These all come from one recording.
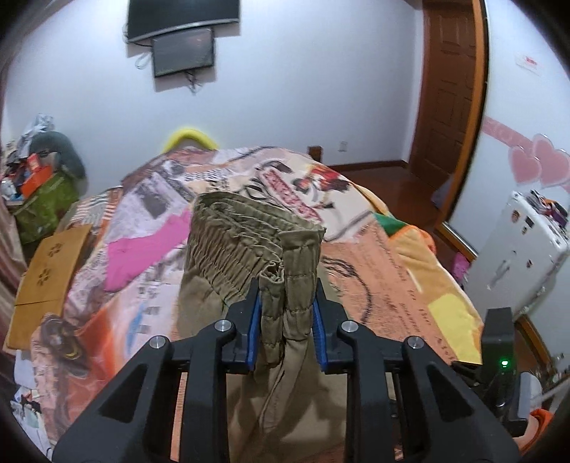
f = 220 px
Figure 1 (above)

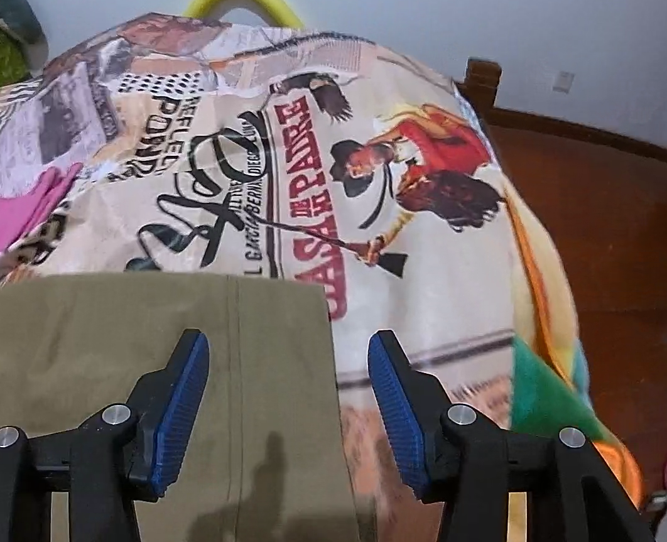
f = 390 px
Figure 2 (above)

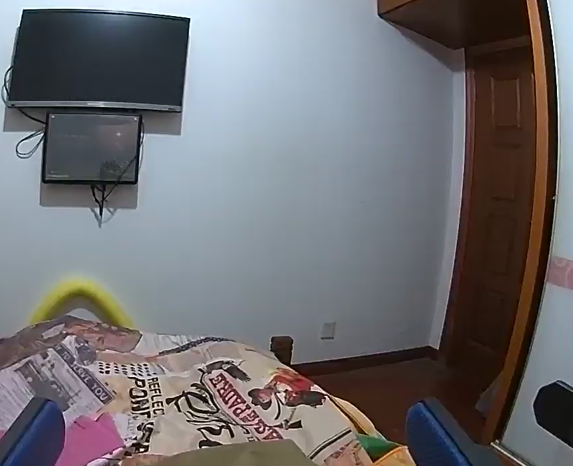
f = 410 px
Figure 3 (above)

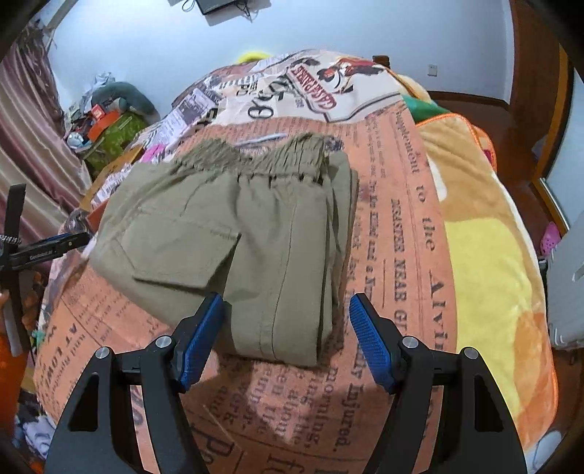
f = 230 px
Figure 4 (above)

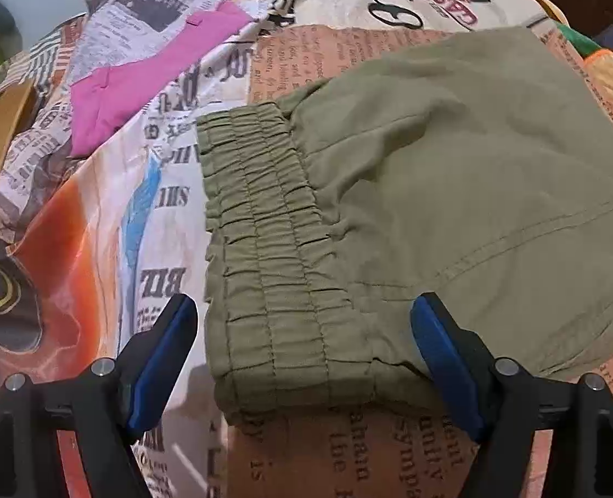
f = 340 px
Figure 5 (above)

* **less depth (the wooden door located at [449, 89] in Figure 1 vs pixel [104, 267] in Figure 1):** pixel [104, 267] in Figure 1
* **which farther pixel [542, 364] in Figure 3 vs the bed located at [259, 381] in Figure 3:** pixel [542, 364] in Figure 3
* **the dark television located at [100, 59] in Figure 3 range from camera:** 56.5 in
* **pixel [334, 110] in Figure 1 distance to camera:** 61.2 in
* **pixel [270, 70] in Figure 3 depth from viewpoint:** 72.7 in
